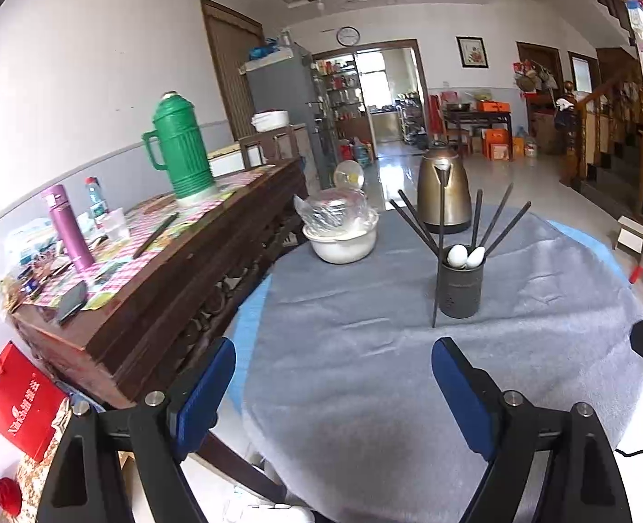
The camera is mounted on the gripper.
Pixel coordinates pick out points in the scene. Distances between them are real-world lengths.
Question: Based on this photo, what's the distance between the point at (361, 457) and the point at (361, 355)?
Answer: ~16.7 centimetres

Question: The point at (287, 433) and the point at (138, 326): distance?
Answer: ~25.7 centimetres

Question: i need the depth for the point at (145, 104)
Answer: ~133.4 centimetres

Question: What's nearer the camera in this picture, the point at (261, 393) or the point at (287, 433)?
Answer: The point at (287, 433)

